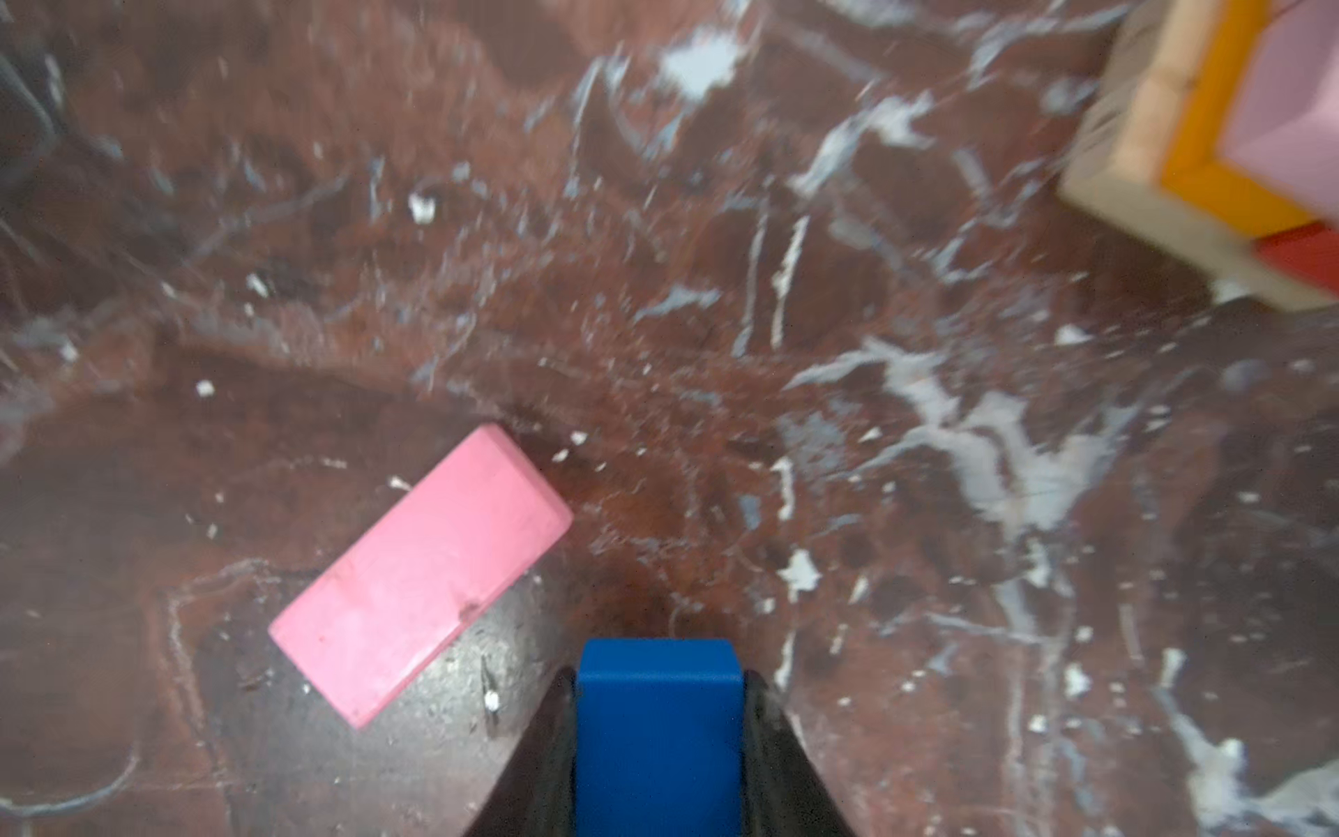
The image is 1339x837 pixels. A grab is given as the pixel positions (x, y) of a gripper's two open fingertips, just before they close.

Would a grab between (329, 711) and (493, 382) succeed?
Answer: Yes

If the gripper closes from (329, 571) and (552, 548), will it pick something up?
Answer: No

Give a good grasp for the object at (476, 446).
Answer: [[366, 474], [515, 643]]

